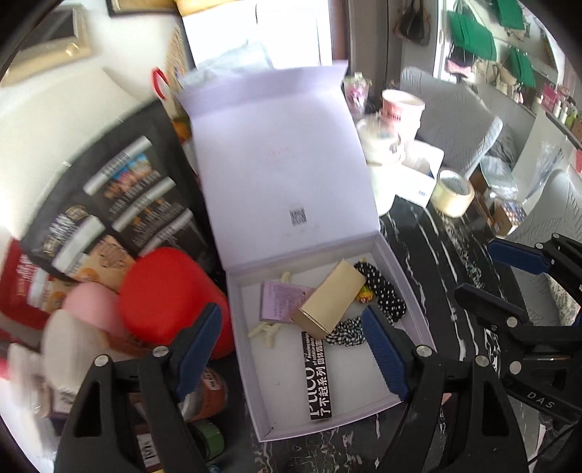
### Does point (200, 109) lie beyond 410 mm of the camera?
no

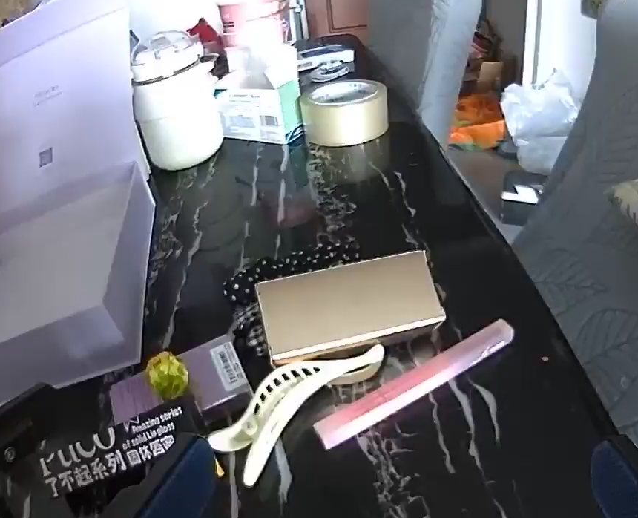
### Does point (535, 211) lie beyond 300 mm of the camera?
yes

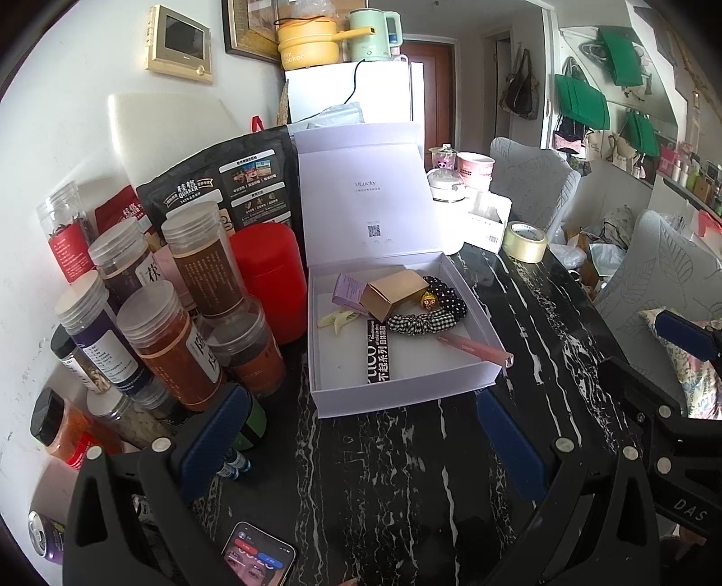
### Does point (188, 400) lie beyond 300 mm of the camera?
no

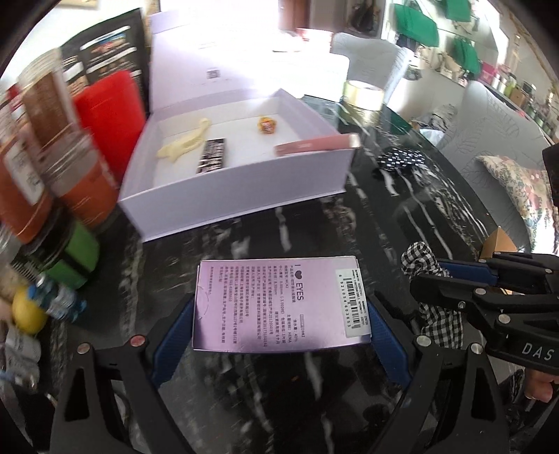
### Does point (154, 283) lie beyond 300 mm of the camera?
no

